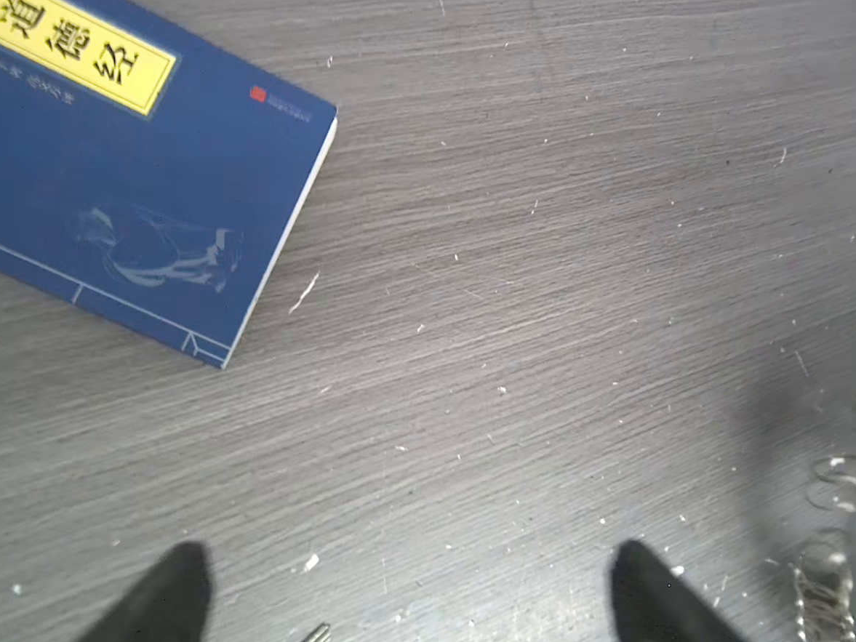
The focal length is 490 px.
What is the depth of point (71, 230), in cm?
21.4
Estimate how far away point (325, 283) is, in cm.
24.8
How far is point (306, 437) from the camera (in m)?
0.232
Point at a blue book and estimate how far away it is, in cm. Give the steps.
Position in the image: (39, 126)
Edge pixels: (3, 272), (130, 2)
Size in the image = √((130 - 3)² + (272 - 2)²) = 298 px
Real size ≈ 13.0 cm
Depth = focal length × real size / size in the image = 490 × 13.0 / 298 = 21.4 cm
